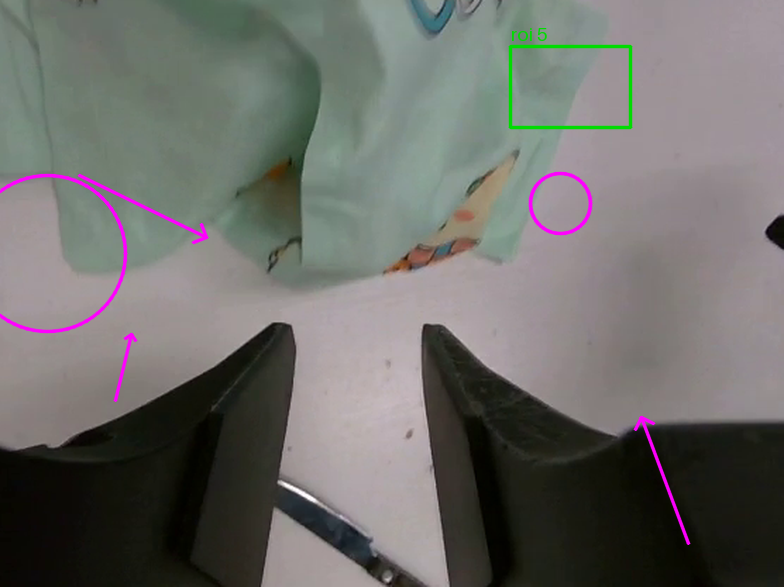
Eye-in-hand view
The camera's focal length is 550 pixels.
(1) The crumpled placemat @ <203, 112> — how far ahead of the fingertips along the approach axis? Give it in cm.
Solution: 14.9
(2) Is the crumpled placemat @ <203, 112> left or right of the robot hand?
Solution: left
